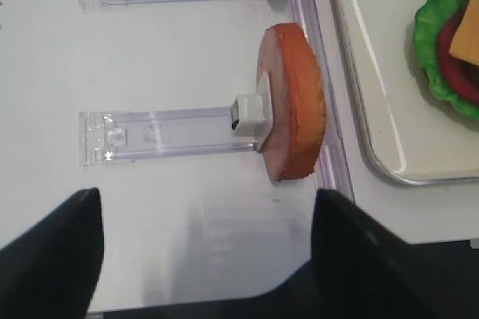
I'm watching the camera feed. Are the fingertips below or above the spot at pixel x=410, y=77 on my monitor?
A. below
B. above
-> A.
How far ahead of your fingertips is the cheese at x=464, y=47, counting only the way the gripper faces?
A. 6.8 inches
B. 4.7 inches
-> A.
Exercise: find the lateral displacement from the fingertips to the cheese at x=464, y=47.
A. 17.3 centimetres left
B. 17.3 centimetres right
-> B.
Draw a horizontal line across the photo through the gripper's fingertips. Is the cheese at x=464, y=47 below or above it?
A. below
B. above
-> B.
